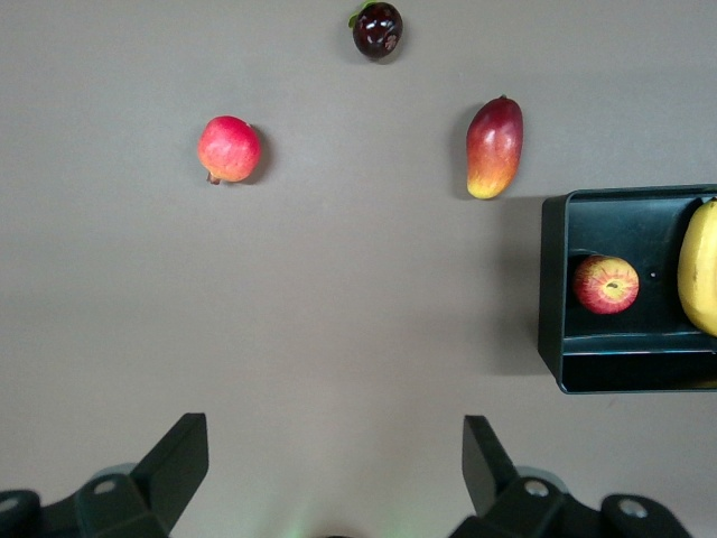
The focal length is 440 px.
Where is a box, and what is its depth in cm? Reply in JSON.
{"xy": [645, 348], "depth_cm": 61.0}
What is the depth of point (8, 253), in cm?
63.6
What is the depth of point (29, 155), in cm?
60.6
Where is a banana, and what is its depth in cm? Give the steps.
Pixel: (698, 252)
Edge pixels: (697, 209), (697, 326)
Size in the image = 326 - 209 = 117 px
Actual size: about 15.4 cm
Distance = focal length * actual size / size in the image = 440 * 15.4 / 117 = 57.9 cm
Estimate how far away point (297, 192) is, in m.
0.59
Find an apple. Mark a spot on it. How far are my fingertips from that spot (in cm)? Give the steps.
Where the fingertips would meet: pixel (334, 438), depth: about 16.4 cm
Apple: pixel (606, 283), depth: about 52.7 cm
Ahead = object depth - fingertip depth = 52.7 - 16.4 = 36.3 cm
Right of the fingertips: about 30.9 cm
Down from the fingertips: about -5.1 cm
Distance = sqrt(ahead^2 + right^2 + down^2) = sqrt(36.3^2 + 30.9^2 + (-5.1)^2) = 47.9 cm
